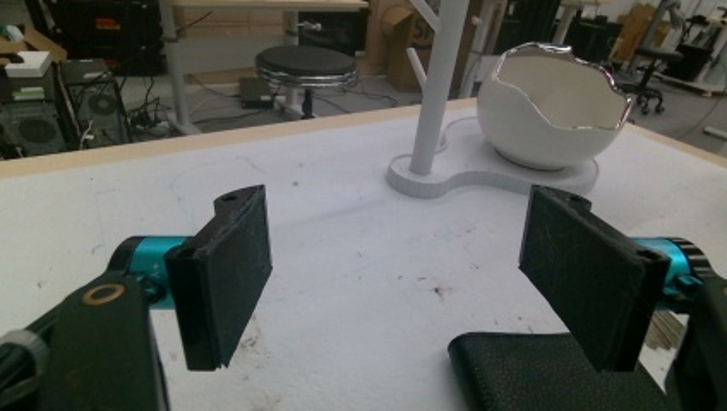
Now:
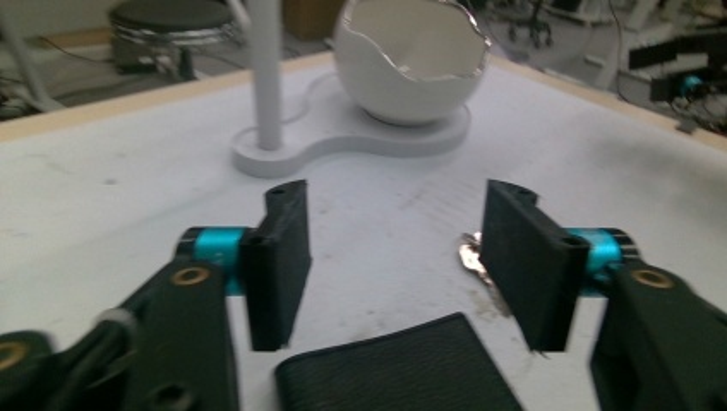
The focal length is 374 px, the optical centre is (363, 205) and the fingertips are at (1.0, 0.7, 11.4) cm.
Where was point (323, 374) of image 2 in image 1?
[495, 351]
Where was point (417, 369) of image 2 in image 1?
[577, 365]
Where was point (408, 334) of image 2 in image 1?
[565, 337]
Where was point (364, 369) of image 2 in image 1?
[530, 355]
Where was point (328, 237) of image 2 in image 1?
[475, 252]
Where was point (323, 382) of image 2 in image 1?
[496, 357]
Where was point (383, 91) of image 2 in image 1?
[524, 135]
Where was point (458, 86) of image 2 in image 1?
[597, 137]
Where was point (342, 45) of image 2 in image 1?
[487, 93]
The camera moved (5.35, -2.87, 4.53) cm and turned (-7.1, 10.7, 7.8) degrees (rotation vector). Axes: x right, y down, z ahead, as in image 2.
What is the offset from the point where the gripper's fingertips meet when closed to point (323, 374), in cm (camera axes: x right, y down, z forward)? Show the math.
Same point in image 1: (495, 351)
Lens distortion: small
Corrected for the turn = (495, 351) rotated by (7.1, -10.7, -7.8) degrees = (431, 281)
Parallax in x = 431 − 323 = 108 px
Pixels from centre = 431 − 363 = 68 px
Depth = (focal length × move right − pixels from centre × move ahead) / parallax = (374 × 5.35 − 68 × 4.53) / 108 = (2000.9 − 308.04) / 108 = 1692.86 / 108 = 15.7 cm
Right of the camera = (x − centre x) × depth / focal length = (323 − 363) × 15.7 / 374 = -1.7 cm
Down from the camera = (y − centre y) × depth / focal length = (374 − 205) × 15.7 / 374 = 7.1 cm
Offset = (right, down, depth) − fingertips = (-1.7, 7.1, 15.7) − (1.0, 0.7, 11.4) = (-2.7, 6.4, 4.3) cm
Between the fingers? no
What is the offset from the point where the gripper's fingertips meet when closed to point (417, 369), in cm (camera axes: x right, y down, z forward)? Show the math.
Same point in image 1: (577, 365)
Lens distortion: small
Corrected for the turn = (577, 365) rotated by (7.1, -10.7, -7.8) degrees = (500, 280)
Parallax in y = 280 − 369 = -89 px
Pixels from centre = 280 − 205 = 75 px
Depth = (focal length × move down − pixels from centre × move ahead) / parallax = (374 × (-2.87) − 75 × 4.53) / (-89) = (-1073.38 − 339.75) / (-89) = -1413.13 / (-89) = 15.9 cm
Right of the camera = (x − centre x) × depth / focal length = (417 − 363) × 15.9 / 374 = 2.3 cm
Down from the camera = (y − centre y) × depth / focal length = (369 − 205) × 15.9 / 374 = 7.0 cm
Offset = (right, down, depth) − fingertips = (2.3, 7.0, 15.9) − (1.0, 0.7, 11.4) = (1.3, 6.3, 4.5) cm
Between the fingers? no
